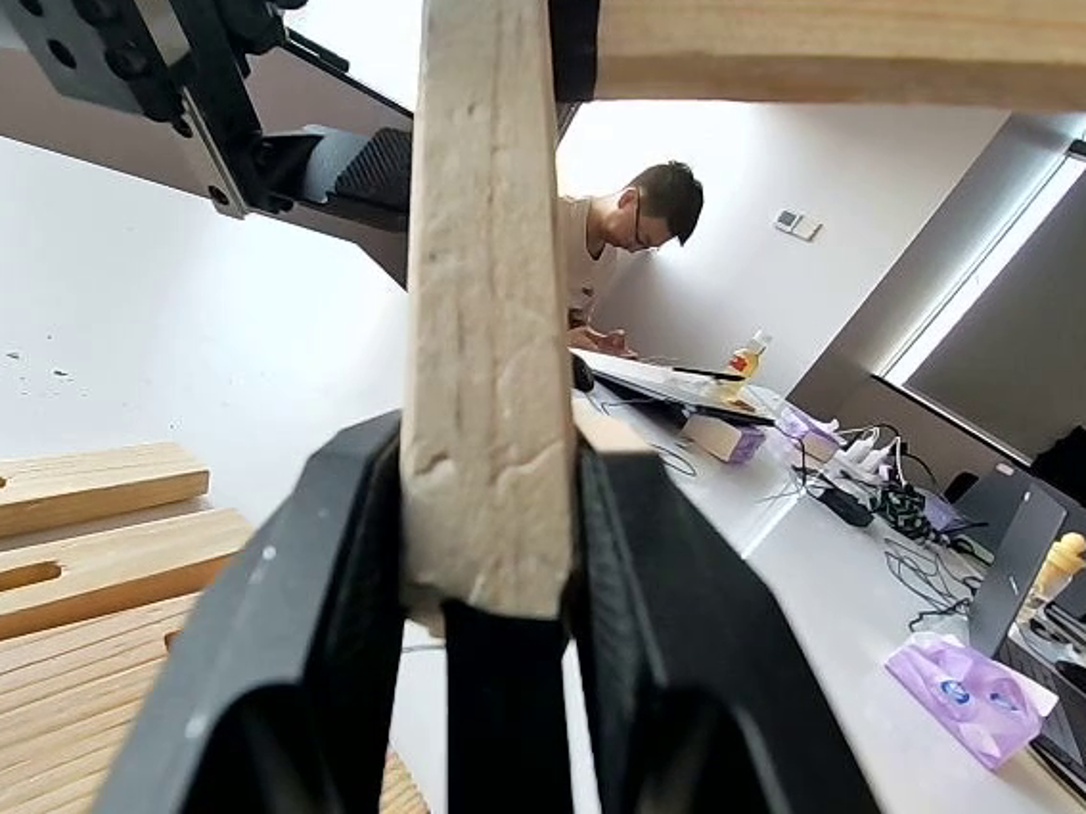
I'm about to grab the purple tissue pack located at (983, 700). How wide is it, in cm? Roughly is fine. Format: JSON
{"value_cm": 8}
